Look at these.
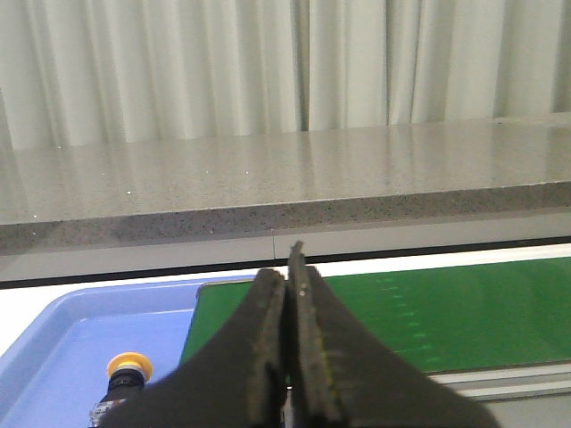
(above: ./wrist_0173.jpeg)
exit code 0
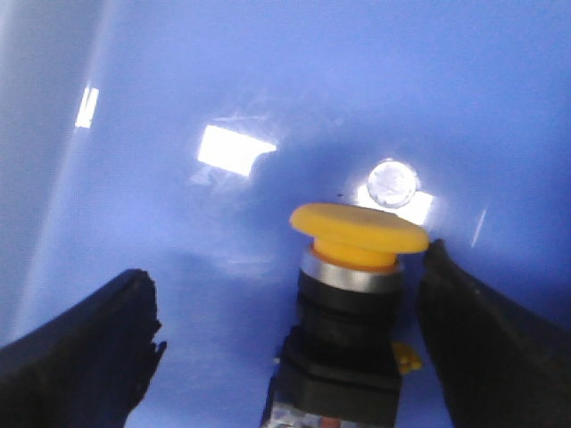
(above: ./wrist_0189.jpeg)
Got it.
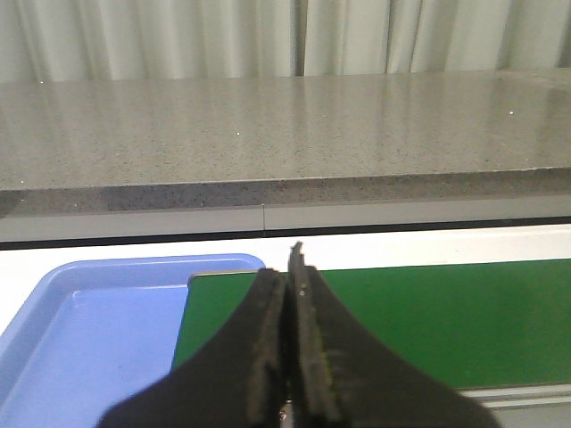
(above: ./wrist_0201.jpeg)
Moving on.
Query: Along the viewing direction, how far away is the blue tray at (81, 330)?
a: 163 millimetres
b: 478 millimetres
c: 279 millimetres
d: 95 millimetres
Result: b: 478 millimetres
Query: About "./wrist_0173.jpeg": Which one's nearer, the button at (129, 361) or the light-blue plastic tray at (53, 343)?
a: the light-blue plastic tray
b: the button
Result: b: the button
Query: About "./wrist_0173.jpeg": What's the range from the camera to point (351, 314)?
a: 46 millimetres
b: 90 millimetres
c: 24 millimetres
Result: b: 90 millimetres
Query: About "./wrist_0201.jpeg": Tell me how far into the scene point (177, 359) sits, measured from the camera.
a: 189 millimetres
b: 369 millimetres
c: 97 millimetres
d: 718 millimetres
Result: b: 369 millimetres
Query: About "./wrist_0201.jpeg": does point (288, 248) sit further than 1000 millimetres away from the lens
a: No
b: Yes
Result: a: No
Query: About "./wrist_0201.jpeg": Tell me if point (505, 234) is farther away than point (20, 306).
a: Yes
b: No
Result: a: Yes
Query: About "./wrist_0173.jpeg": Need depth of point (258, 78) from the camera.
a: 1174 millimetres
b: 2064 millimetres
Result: a: 1174 millimetres
